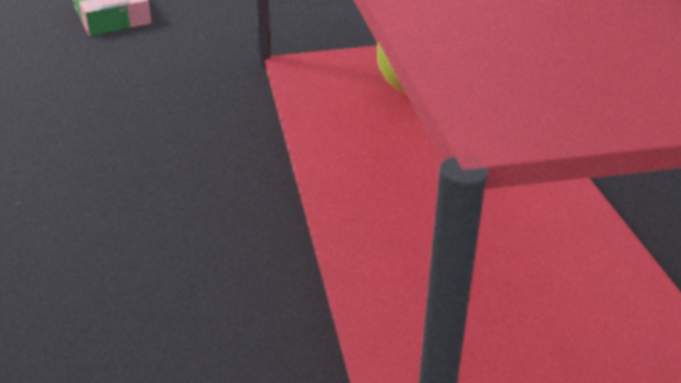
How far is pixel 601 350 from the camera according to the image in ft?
1.531

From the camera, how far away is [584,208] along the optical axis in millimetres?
569

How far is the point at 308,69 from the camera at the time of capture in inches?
28.68

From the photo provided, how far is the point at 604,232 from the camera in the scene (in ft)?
1.799

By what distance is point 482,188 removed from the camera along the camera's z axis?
21.2cm

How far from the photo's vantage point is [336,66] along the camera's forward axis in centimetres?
73.3

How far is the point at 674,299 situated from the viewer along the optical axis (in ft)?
1.642

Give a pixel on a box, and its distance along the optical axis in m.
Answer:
[110, 4], 0.798 m
